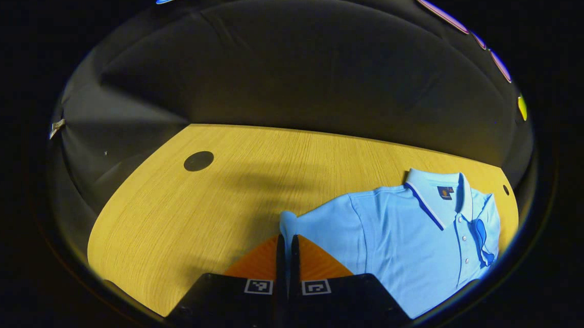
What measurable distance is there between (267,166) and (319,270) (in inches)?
6.48

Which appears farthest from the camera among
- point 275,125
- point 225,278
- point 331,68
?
point 275,125

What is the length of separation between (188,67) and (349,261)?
371 millimetres

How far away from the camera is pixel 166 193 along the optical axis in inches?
6.59

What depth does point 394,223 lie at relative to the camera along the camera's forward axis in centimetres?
15.1

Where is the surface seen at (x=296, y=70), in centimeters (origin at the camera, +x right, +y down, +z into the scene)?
(0.7, -14.6, 19.0)

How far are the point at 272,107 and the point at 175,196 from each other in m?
0.21

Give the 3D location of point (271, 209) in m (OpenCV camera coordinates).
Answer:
(-0.022, 0.055, 0.166)

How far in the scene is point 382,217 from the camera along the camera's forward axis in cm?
15.7

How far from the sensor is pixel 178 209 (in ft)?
0.49

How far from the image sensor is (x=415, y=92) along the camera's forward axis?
0.565 ft

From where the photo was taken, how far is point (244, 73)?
0.20m

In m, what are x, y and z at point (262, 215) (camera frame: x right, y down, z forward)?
(-0.031, 0.061, 0.159)

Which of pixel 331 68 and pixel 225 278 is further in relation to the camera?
pixel 331 68

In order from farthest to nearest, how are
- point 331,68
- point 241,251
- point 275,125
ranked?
point 275,125, point 331,68, point 241,251

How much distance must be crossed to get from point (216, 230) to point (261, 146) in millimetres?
161

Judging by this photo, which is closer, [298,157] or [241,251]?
[241,251]

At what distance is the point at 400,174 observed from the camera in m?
0.21

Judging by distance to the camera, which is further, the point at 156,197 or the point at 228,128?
the point at 228,128

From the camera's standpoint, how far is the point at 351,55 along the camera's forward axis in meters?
0.16

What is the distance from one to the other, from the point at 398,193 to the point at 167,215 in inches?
11.53

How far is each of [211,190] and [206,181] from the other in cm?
2.0

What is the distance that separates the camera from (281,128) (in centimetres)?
30.0
